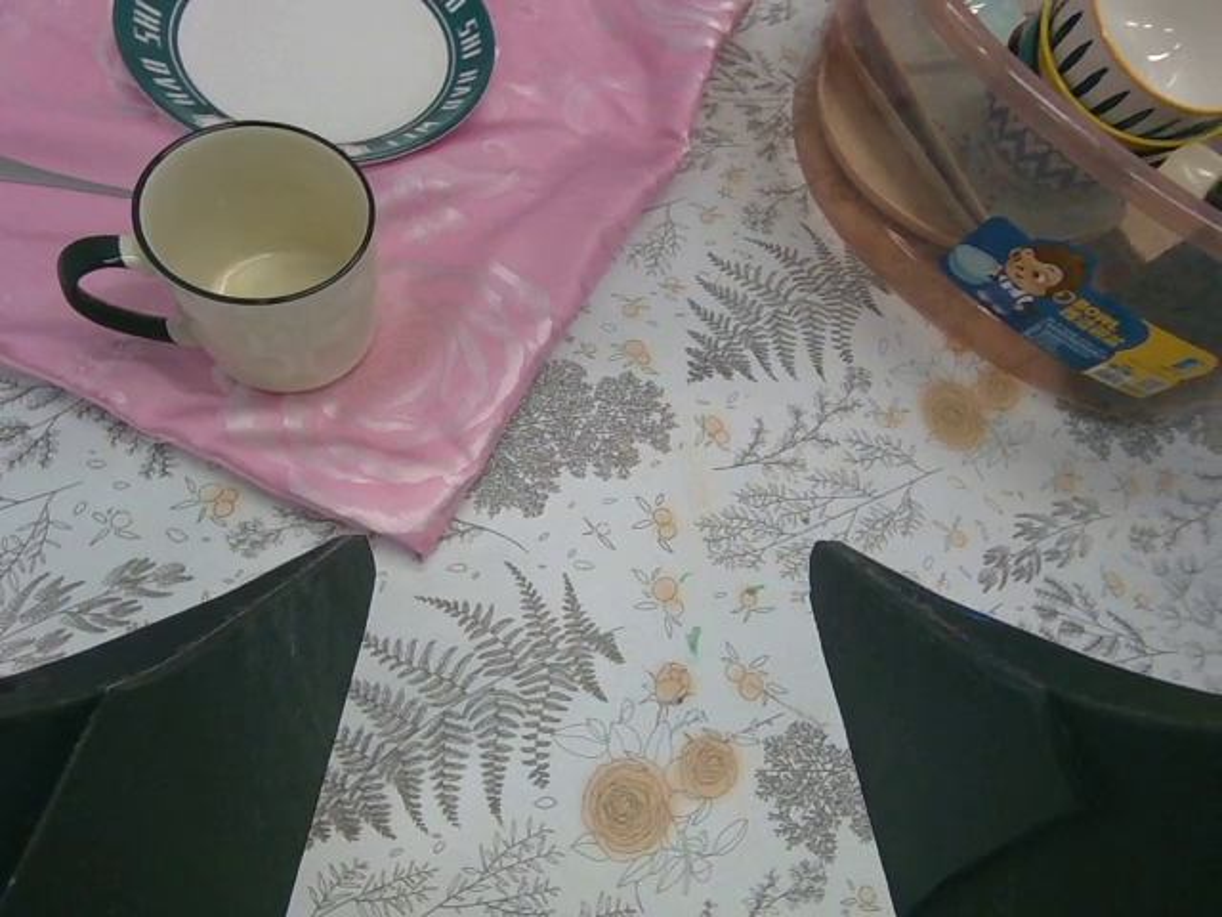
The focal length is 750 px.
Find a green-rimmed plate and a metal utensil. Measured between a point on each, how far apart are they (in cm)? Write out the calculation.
Green-rimmed plate: pixel (306, 48), depth ≈ 42.4 cm
Metal utensil: pixel (39, 176), depth ≈ 36.9 cm
Gap across the image ≈ 14.7 cm
Depth gap = 42.4 - 36.9 = 5.5 cm
Total distance = √(gap across the image² + depth gap²) = √(14.7² + 5.5²) = 15.7 cm
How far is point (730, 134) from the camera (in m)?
0.48
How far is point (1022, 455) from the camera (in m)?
0.44
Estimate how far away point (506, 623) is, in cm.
34.1
